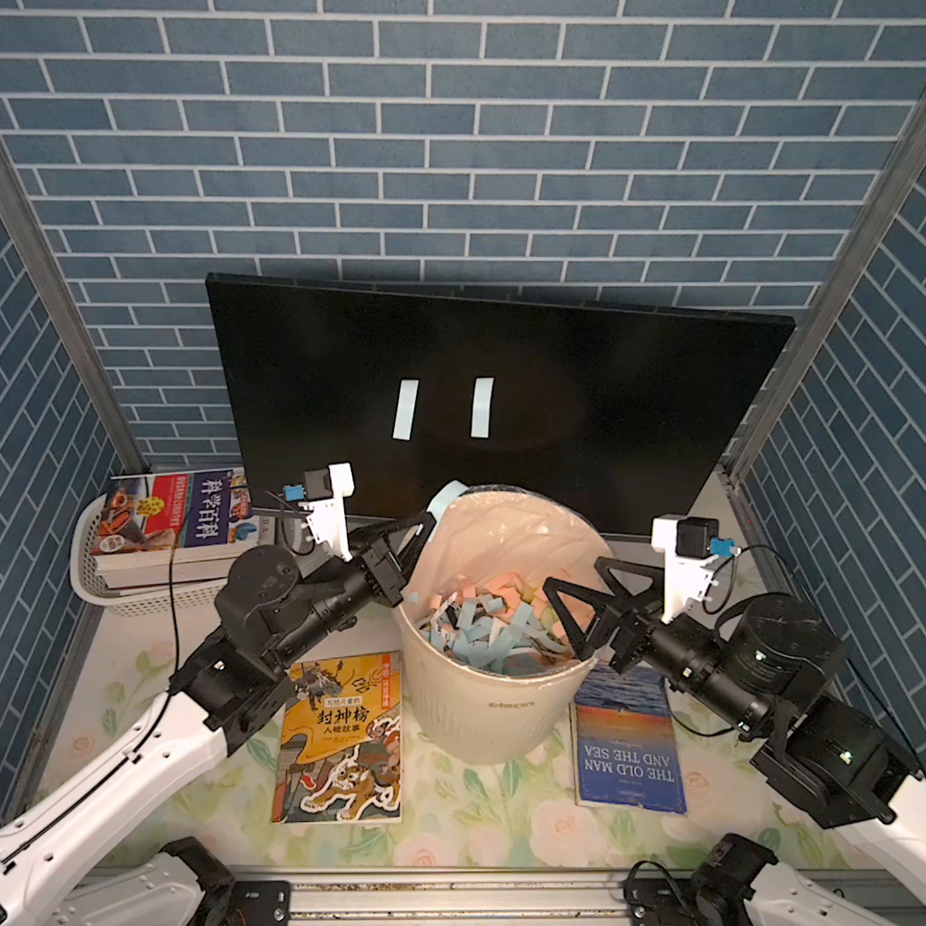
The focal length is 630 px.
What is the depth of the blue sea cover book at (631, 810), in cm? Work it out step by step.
Edges: (575, 804), (687, 815)
Real size ≈ 15.1 cm
Size in pixels = sqrt((687 - 575)^2 + (815 - 804)^2) = 113 px
Depth = focal length * real size / size in pixels = 630 * 15.1 / 113 = 84.2 cm
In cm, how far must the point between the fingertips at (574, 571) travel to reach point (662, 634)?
10.9
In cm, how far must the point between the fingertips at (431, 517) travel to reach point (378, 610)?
11.0
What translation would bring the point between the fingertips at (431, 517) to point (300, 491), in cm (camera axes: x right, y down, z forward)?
-12.2, -2.3, -6.8
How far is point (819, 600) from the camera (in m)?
1.042
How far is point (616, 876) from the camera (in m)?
0.796
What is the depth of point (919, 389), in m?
0.828
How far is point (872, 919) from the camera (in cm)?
56.3
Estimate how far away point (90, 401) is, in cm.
109.9
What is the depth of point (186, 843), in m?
0.684
